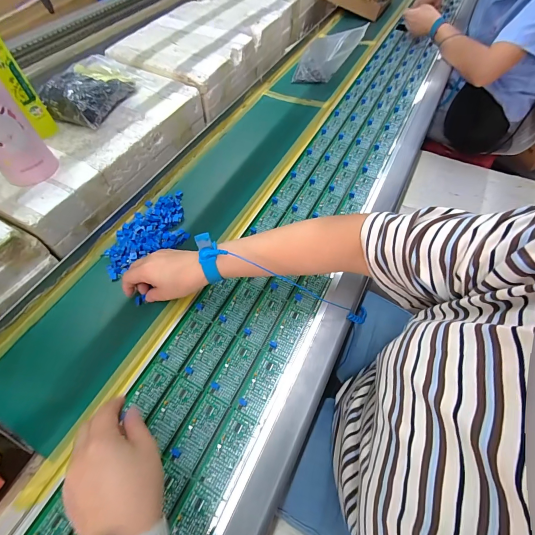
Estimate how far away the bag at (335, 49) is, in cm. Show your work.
Edges: (292, 81), (369, 23)
Real span ≈ 23.4 cm
Span in pixels = √((369 - 292)² + (81 - 23)²) = 96 px
Focal length ≈ 300 px
Depth = focal length × real span / span in pixels = 300 × 23.4 / 96 = 73.1 cm
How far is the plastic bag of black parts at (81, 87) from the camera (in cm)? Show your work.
Edges: (57, 121), (118, 63)
Real span ≈ 17.1 cm
Span in pixels = √((118 - 57)² + (121 - 63)²) = 84 px
Depth = focal length × real span / span in pixels = 300 × 17.1 / 84 = 61.1 cm
